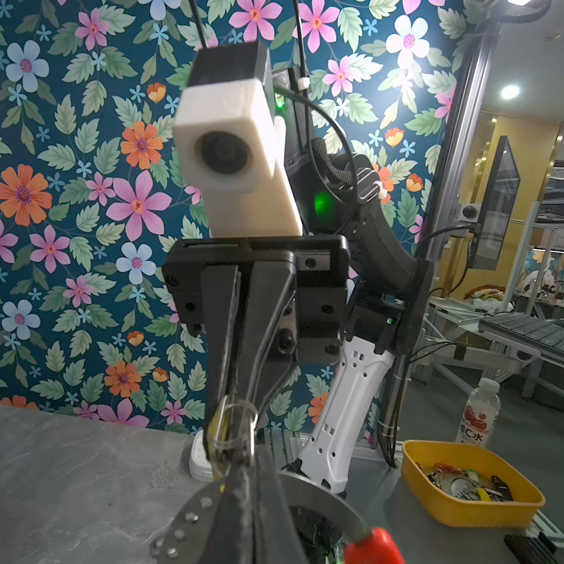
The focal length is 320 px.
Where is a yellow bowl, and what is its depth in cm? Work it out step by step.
Position in the image: (456, 512)
Opposite edges: (405, 481), (538, 490)
Size in pixels = sqrt((538 - 405)**2 + (490 - 481)**2) = 133 px
Physical size ~ 26.1 cm
Depth = focal length * physical size / size in pixels = 320 * 26.1 / 133 = 62.8 cm
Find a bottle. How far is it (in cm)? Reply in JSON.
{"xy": [481, 410], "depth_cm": 77.2}
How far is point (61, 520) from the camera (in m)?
0.480
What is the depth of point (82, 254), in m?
0.713
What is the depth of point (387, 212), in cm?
70.1
